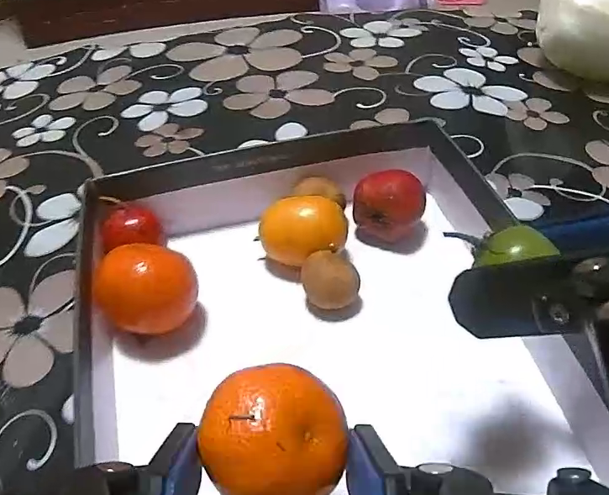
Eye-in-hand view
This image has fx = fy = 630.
In the real scene, pixel (x=503, y=161) and the small red fruit at (x=130, y=226) are separated by 8.3 inches, point to point.
From the viewpoint of this photo, the yellow-orange fruit at (x=304, y=229) is 10.5 inches away.
From the camera's viewpoint, the farther of the small red fruit at (x=130, y=226) and the shallow black-walled box at (x=86, y=304) is the small red fruit.
Of the small brown fruit at (x=329, y=281) and the orange mandarin at (x=273, y=439), nearest the camera position is the orange mandarin.
